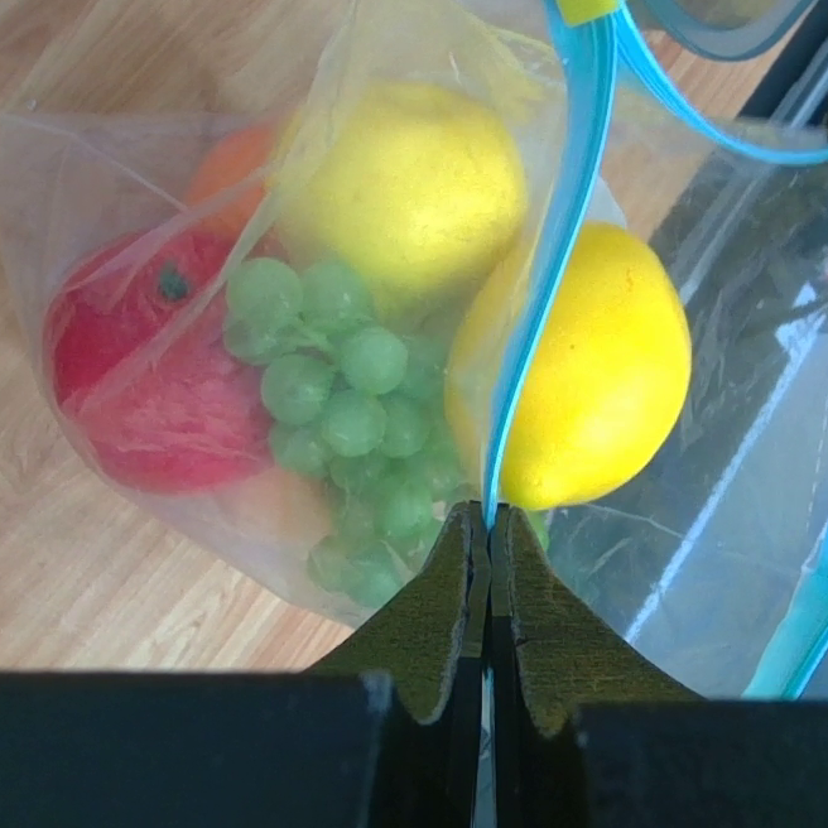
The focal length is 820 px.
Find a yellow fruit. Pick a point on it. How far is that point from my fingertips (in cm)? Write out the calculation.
Where the fingertips would meet: at (490, 529), depth ≈ 14.9 cm
Yellow fruit: at (408, 203), depth ≈ 21.9 cm
Ahead = object depth - fingertip depth = 21.9 - 14.9 = 7.0 cm
Right of the fingertips ≈ -2.2 cm
Down from the fingertips ≈ -7.8 cm
Straight-line distance = √(ahead² + right² + down²) = √(7.0² + (-2.2)² + (-7.8)²) = 10.7 cm
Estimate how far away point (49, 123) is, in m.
0.278
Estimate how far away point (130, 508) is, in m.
0.319
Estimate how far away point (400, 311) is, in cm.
22.7
